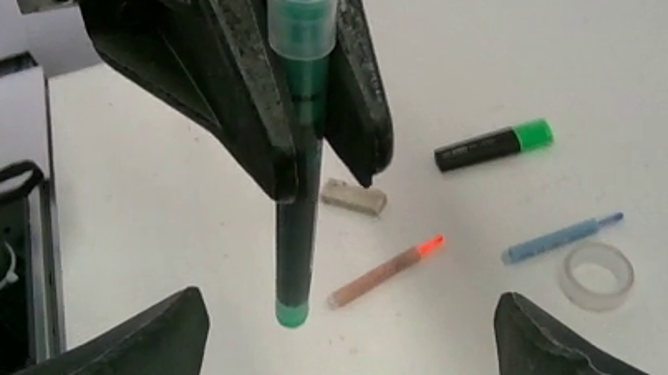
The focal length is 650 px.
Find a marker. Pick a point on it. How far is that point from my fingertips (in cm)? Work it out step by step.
Where the fingertips would meet: pixel (349, 307), depth ≈ 14.9 cm
Marker: pixel (532, 135), depth ≈ 57.5 cm
Forward = object depth - fingertip depth = 57.5 - 14.9 = 42.6 cm
Right of the fingertips ≈ 14.4 cm
Down from the fingertips ≈ -10.5 cm
Distance = √(forward² + right² + down²) = √(42.6² + 14.4² + (-10.5)²) = 46.2 cm
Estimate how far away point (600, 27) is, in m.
0.687
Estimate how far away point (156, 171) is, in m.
0.607
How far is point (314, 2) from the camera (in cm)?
10.1
